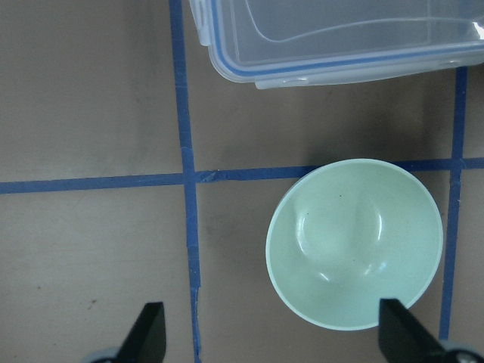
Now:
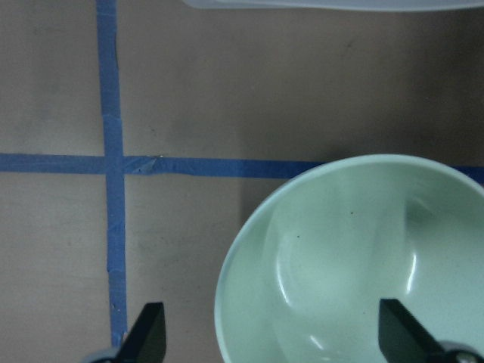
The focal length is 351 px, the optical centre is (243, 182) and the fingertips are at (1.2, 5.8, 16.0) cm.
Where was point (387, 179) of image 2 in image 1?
[360, 173]
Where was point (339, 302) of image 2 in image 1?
[337, 254]
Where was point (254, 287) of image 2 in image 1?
[284, 246]
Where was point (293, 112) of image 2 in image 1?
[299, 136]
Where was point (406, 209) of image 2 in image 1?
[373, 191]
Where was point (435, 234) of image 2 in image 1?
[391, 205]
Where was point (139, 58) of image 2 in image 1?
[202, 111]
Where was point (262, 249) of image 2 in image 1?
[287, 223]
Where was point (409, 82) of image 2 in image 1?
[368, 112]
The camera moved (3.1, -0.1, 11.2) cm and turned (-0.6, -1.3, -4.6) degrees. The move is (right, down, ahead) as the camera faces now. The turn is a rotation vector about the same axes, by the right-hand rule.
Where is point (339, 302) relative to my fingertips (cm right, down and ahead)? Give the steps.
Same point in image 1: (337, 254)
Lens distortion: small
Without the rotation = (337, 254) rotated by (0.6, 1.3, 4.6) degrees = (339, 258)
Parallax in y = 258 − 302 = -44 px
Pixels from centre = 258 − 182 = 76 px
Depth = (focal length × move down − pixels from centre × move ahead) ÷ parallax = (351 × (-0.1) − 76 × 11.2) ÷ (-44) = (-35.1 − 851.2) ÷ (-44) = -886.3 ÷ (-44) = 20.1 cm
Right of the camera = (x − centre x) × depth ÷ focal length = (339 − 243) × 20.1 ÷ 351 = 5.5 cm
Down from the camera = (y − centre y) × depth ÷ focal length = (302 − 182) × 20.1 ÷ 351 = 6.9 cm
From the fingertips = (right, down, depth) − fingertips = (5.5, 6.9, 20.1) − (1.2, 5.8, 16.0) = (4.3, 1.1, 4.1) cm
Between the fingers? no
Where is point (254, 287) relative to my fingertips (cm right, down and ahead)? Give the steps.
Same point in image 1: (284, 246)
Lens distortion: small
Without the rotation = (284, 246) rotated by (0.6, 1.3, 4.6) degrees = (287, 246)
Parallax in y = 246 − 287 = -41 px
Pixels from centre = 246 − 182 = 64 px
Depth = (focal length × move down − pixels from centre × move ahead) ÷ parallax = (351 × (-0.1) − 64 × 11.2) ÷ (-41) = (-35.1 − 716.8) ÷ (-41) = -751.9 ÷ (-41) = 18.3 cm
Right of the camera = (x − centre x) × depth ÷ focal length = (254 − 243) × 18.3 ÷ 351 = 0.6 cm
Down from the camera = (y − centre y) × depth ÷ focal length = (287 − 182) × 18.3 ÷ 351 = 5.5 cm
From the fingertips = (right, down, depth) − fingertips = (0.6, 5.5, 18.3) − (1.2, 5.8, 16.0) = (-0.6, -0.3, 2.3) cm
Between the fingers? no
